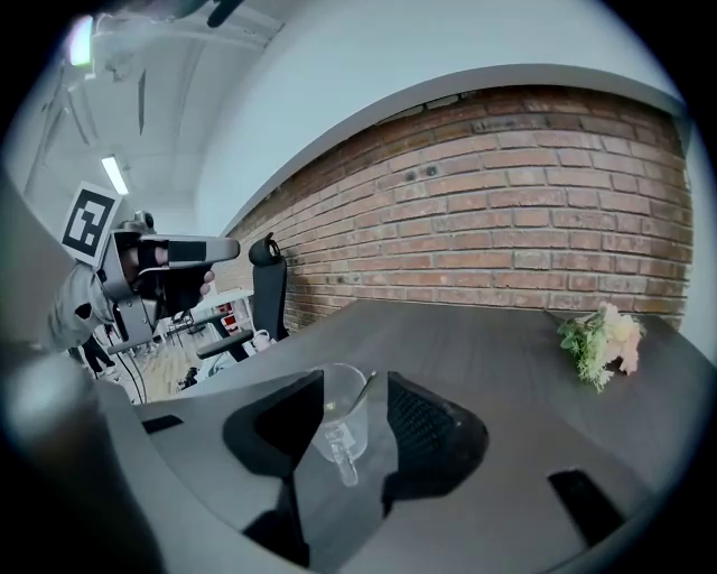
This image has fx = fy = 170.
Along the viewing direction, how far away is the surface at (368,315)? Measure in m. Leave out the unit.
0.553
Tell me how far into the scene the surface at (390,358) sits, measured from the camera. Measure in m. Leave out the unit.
0.329
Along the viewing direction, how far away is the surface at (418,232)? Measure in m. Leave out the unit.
0.531
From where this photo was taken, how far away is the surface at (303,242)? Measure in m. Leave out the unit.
0.894
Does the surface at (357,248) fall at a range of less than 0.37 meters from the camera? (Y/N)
N
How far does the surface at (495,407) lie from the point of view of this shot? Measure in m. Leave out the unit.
0.165
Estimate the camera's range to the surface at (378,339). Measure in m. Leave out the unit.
0.405
